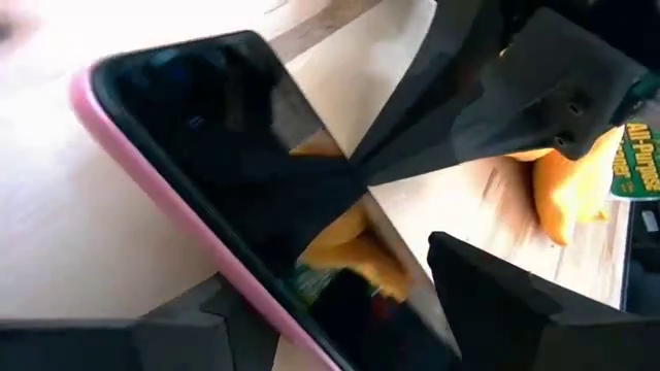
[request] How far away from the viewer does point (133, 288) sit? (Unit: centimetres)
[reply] 8.3 cm.
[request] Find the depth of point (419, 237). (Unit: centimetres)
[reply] 15.3 cm.
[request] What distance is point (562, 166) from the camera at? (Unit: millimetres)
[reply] 217 mm.
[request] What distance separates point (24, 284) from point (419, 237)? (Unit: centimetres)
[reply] 13.4 cm.
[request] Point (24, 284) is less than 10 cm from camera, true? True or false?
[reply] True.
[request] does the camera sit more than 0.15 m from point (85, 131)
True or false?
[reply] False.
